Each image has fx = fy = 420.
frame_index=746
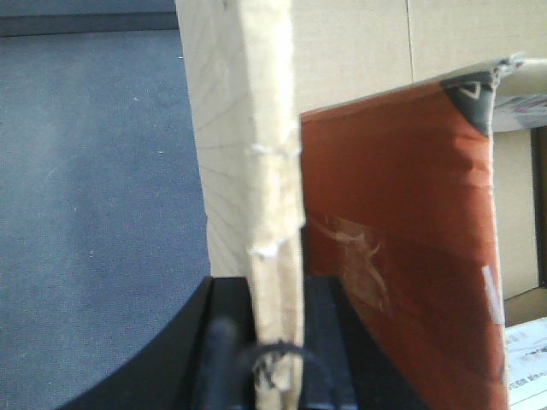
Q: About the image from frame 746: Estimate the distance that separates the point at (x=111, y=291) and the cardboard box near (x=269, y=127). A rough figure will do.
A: It's about 50 centimeters.
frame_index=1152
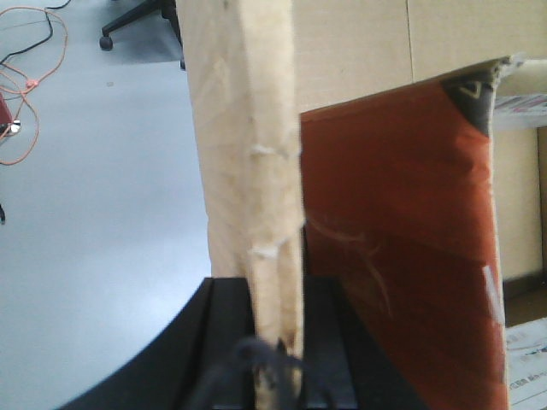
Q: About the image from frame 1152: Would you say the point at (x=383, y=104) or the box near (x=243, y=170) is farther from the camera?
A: The point at (x=383, y=104) is further.
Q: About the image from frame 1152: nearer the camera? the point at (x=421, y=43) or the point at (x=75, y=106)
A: The point at (x=421, y=43) is in front.
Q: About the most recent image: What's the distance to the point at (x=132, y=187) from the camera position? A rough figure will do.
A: About 116 centimeters from the camera.
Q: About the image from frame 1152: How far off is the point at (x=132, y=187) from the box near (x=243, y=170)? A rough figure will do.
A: The distance is about 112 centimeters.
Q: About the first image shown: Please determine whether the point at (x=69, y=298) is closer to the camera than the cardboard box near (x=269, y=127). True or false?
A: False.
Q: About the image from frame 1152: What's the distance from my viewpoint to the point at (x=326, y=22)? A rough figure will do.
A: The point at (x=326, y=22) sits about 28 centimeters away.
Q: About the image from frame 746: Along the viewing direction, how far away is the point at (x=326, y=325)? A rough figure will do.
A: Close to 8 centimeters.
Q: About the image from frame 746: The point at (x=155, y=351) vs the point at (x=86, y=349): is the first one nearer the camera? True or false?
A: True.
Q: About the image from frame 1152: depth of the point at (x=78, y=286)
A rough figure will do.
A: Roughly 114 centimeters from the viewpoint.
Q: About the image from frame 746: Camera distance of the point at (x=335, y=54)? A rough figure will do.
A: About 28 centimeters.
